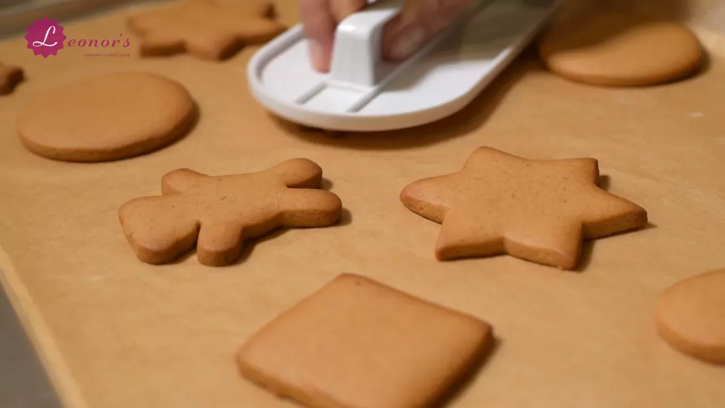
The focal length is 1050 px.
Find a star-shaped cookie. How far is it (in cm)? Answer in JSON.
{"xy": [520, 208], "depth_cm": 35.6}
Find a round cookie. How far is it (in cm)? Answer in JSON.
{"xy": [107, 117], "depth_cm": 42.3}
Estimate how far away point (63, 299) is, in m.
0.348
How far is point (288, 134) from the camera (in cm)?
42.3
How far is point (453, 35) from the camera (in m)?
0.466
